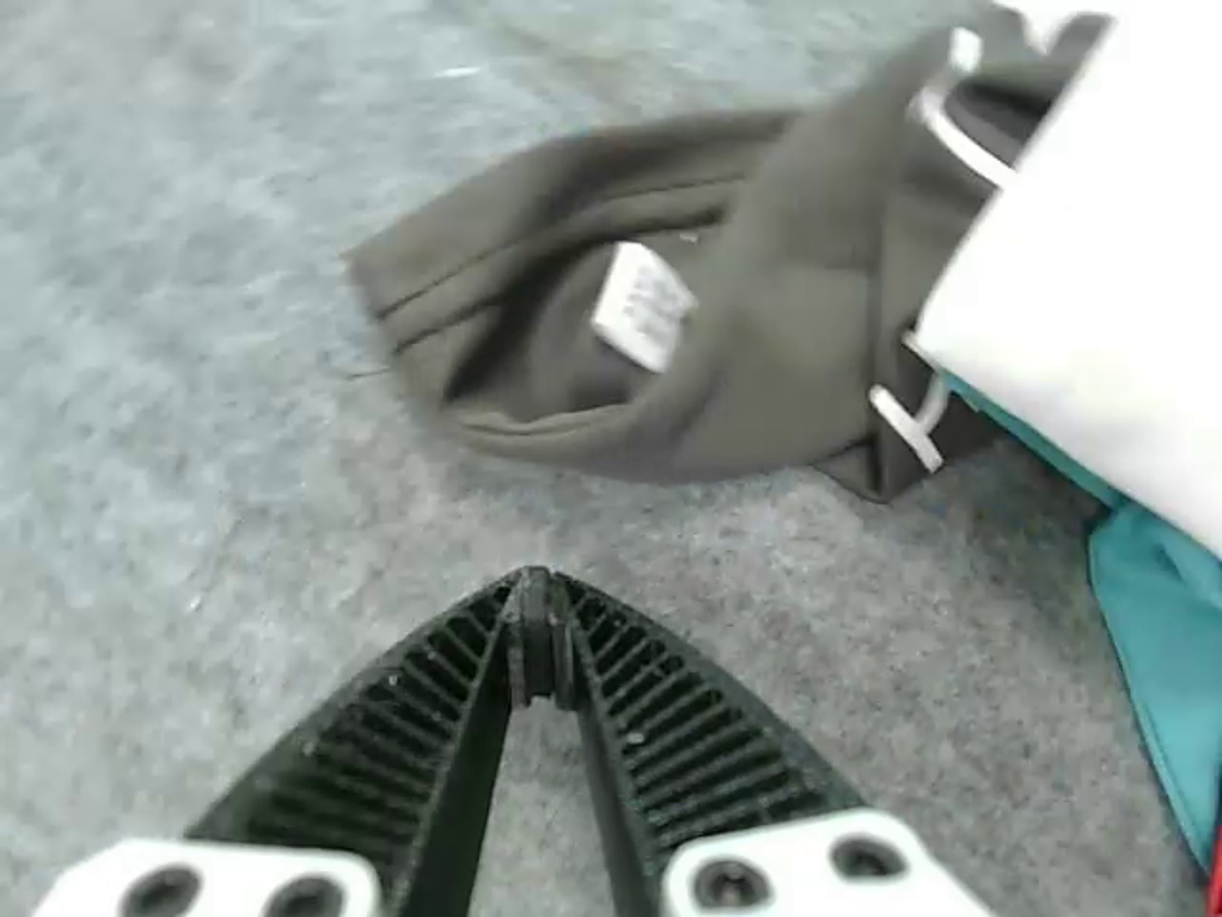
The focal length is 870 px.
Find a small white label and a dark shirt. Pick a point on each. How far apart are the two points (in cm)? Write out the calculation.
Small white label: at (642, 306), depth: about 12.5 cm
Dark shirt: at (726, 342), depth: about 13.1 cm
Gap across the image: about 1.4 cm
Depth gap = 13.1 - 12.5 = 0.6 cm
Total distance = sqrt(gap across the image^2 + depth gap^2) = sqrt(1.4^2 + 0.6^2) = 1.5 cm
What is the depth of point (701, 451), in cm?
13.7
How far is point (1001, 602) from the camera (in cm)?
15.4
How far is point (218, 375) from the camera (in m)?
0.144
